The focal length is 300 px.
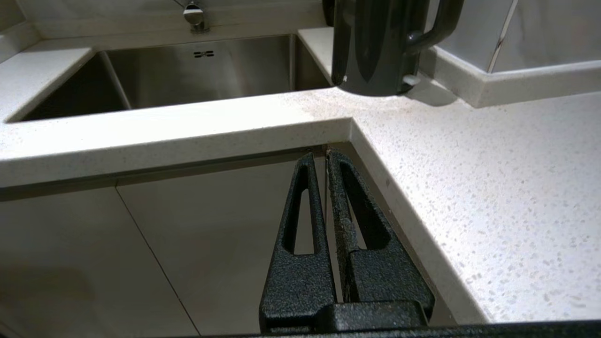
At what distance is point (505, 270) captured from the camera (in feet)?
0.72

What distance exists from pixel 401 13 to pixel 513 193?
25.7 centimetres

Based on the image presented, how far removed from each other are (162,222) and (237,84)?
0.49 m

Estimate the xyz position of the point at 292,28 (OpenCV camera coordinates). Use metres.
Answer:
(-0.023, -0.382, 0.804)

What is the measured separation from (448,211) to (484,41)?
0.922 ft

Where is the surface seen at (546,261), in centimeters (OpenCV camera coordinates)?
(18.4, 6.7, 22.5)

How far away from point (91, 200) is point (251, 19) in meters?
0.63

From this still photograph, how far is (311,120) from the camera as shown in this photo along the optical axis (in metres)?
0.40

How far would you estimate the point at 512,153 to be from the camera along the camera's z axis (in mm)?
328

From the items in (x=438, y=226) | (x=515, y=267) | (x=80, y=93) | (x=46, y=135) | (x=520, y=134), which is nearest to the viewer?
(x=515, y=267)

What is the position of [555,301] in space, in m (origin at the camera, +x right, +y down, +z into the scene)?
(0.170, 0.087, 0.201)

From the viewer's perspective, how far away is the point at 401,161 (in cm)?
32.5

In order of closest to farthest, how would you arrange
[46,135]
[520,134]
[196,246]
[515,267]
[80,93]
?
[515,267] < [520,134] < [46,135] < [196,246] < [80,93]

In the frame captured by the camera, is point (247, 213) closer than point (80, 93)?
Yes

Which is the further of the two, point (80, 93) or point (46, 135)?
point (80, 93)

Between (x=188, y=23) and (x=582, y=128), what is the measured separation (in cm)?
85.4

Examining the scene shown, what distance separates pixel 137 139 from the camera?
0.39 m

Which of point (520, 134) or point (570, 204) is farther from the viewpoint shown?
point (520, 134)

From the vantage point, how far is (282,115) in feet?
1.37

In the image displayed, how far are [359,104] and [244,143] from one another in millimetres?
171

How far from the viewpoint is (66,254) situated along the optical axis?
489mm

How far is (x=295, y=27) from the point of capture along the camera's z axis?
2.647ft

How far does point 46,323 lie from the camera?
0.59 meters
